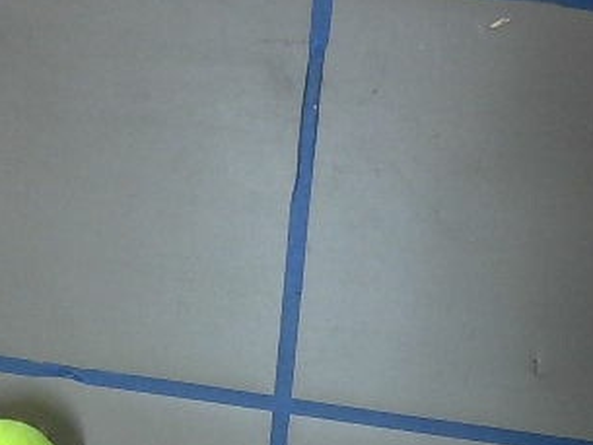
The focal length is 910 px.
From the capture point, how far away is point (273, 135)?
48.2cm

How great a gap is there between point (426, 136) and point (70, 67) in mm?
186

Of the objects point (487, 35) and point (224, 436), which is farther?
point (224, 436)

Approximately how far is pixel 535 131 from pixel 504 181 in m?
0.030

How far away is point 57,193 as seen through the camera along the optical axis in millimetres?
510

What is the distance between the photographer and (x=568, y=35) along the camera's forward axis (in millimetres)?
446

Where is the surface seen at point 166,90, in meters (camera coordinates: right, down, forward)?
(-0.066, -0.067, 0.487)

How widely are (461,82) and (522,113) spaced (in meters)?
0.034

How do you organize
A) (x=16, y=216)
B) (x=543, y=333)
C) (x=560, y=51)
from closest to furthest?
(x=560, y=51) < (x=543, y=333) < (x=16, y=216)

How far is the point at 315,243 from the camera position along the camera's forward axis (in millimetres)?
492

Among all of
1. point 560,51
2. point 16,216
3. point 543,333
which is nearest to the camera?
point 560,51

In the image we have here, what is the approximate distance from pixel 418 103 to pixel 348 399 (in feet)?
0.554

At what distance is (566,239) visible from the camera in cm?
46.7

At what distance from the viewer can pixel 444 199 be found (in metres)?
0.474

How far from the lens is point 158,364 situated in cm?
52.3

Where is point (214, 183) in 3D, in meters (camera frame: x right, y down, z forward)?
(-0.042, -0.020, 0.494)

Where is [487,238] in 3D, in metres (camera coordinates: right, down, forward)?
(0.101, 0.008, 0.475)

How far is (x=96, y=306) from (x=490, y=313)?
0.716 feet

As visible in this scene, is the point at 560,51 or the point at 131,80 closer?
the point at 560,51

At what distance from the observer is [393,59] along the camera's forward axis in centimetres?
46.3

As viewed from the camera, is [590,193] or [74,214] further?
[74,214]

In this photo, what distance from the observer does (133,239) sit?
0.508 meters

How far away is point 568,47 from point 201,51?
0.185 m
